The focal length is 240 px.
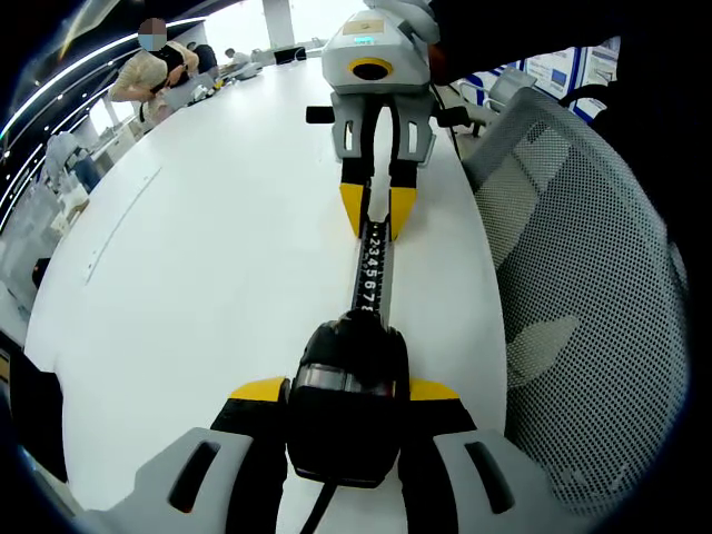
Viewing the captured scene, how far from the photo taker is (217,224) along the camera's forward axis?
0.786ft

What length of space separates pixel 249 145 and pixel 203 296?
0.954 ft

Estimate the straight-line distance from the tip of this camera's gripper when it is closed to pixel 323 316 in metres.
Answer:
0.069

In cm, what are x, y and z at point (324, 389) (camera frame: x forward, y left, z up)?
(7.4, 0.9, -4.2)

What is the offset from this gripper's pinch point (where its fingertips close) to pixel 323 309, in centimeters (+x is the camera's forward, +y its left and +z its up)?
(6.4, 2.5, 2.7)

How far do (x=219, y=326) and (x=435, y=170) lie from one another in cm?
29.7

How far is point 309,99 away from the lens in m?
0.472

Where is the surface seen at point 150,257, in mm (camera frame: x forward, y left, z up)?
(221, 257, 15)

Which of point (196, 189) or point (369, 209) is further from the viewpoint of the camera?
point (196, 189)

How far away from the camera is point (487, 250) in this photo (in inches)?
7.92

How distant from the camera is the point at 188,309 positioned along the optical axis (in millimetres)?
182

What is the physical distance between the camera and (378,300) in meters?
0.174

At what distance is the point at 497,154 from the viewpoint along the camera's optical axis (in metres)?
0.233

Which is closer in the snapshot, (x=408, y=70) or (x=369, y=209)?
(x=408, y=70)

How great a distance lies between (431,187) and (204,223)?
0.275 meters

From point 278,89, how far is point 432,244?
755mm

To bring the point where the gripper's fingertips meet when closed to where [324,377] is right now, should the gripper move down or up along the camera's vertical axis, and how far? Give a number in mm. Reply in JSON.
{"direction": "up", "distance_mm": 21}

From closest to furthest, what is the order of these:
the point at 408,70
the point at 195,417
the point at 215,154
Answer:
the point at 408,70
the point at 195,417
the point at 215,154

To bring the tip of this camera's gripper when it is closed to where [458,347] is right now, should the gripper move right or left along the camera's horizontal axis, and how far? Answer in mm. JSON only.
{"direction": "right", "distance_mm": 77}

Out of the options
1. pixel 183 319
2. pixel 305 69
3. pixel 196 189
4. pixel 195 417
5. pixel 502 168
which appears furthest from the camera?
pixel 305 69

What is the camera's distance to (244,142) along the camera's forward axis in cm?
35.4

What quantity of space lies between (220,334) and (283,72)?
48.72 inches

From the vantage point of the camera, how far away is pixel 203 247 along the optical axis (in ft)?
0.726

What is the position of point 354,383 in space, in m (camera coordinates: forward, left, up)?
(0.074, -0.001, -0.039)

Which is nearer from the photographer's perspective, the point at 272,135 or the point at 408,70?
the point at 408,70

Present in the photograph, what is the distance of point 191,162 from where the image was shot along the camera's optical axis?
0.343m

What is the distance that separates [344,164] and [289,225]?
83 mm
